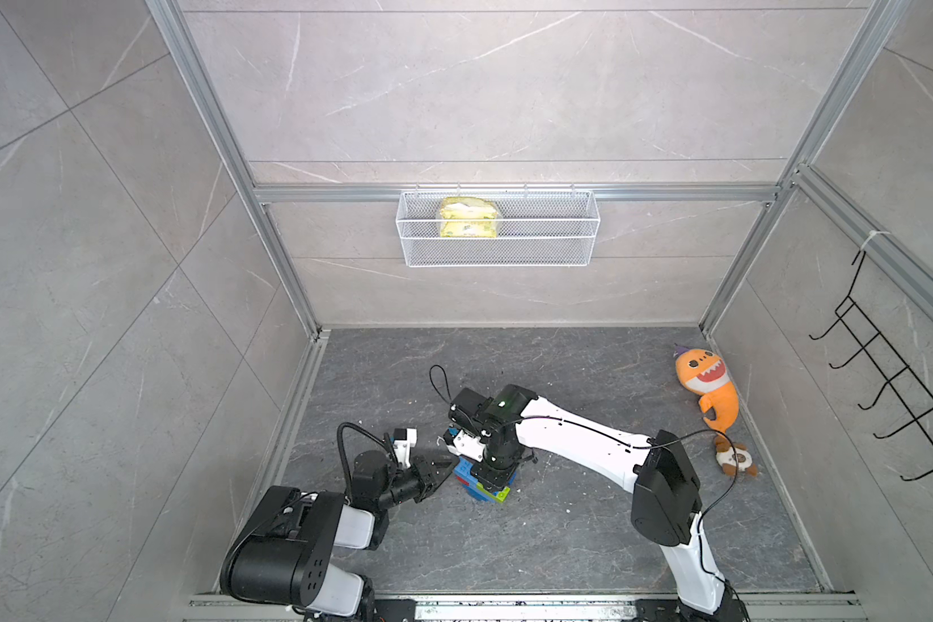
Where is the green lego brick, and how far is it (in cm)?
(500, 496), 83.3 cm
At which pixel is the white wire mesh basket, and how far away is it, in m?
(434, 228), 0.907 m
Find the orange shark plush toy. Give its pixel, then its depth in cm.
(704, 372), 101.9 cm
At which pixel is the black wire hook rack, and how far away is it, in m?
(849, 312), 0.773 m
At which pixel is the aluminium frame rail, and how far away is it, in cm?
(279, 445), 102.7 cm
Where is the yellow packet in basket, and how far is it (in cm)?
(452, 207), 88.1 cm
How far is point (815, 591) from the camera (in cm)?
79.9
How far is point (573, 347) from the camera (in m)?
1.186
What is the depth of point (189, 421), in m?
0.777
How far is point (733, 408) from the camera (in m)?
1.003
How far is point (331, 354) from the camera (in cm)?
117.5
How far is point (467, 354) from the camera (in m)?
1.169
